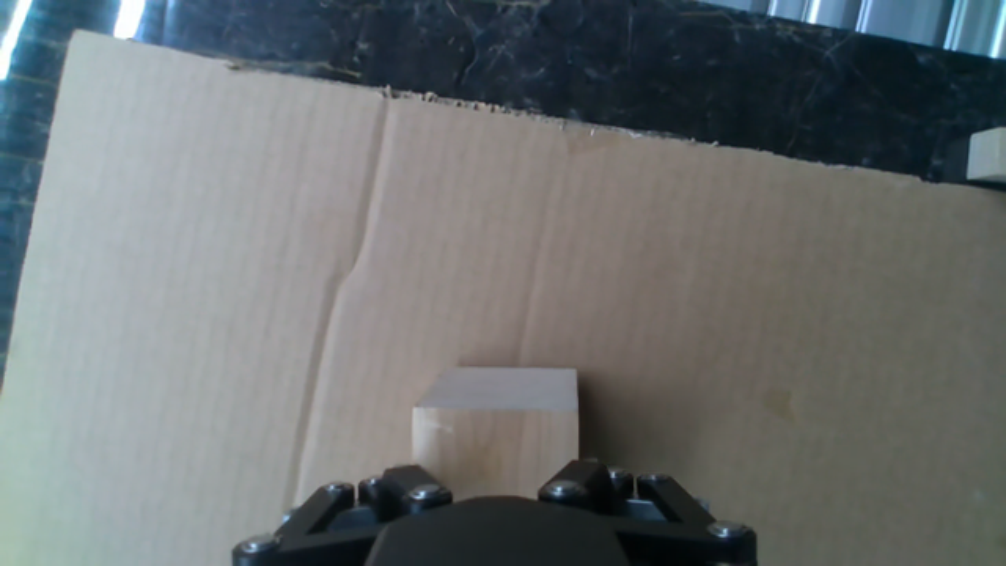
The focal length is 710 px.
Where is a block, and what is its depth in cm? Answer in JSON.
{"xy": [495, 425], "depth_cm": 18.6}
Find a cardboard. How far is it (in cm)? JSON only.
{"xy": [753, 299], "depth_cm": 30.4}
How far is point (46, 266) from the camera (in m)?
0.322
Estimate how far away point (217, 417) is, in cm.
31.8
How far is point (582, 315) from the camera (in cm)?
30.8
